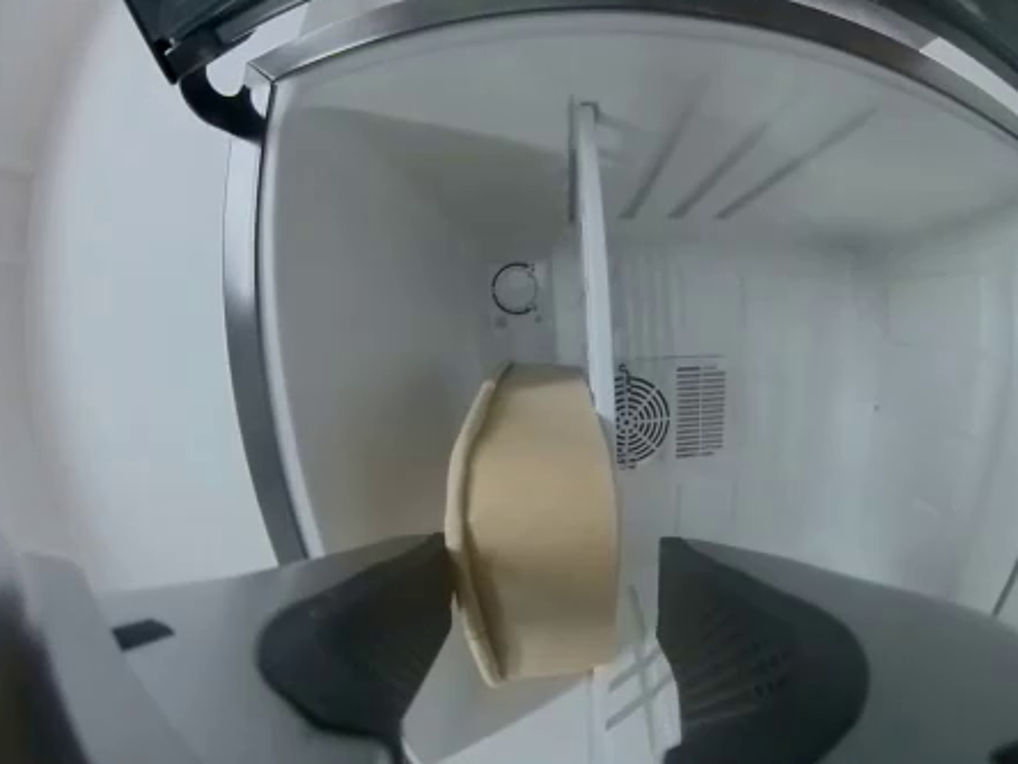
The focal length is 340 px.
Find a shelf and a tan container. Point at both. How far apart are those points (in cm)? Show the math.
Shelf: pixel (594, 258), depth ≈ 13.1 cm
Tan container: pixel (535, 521), depth ≈ 9.0 cm
Gap in the image plane ≈ 8.9 cm
Depth gap = 13.1 - 9.0 = 4.1 cm
Straight-line distance = √(gap in the image plane² + depth gap²) = √(8.9² + 4.1²) = 9.8 cm
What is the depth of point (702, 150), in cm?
15.6
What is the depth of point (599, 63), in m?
0.10
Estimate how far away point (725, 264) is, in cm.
28.6
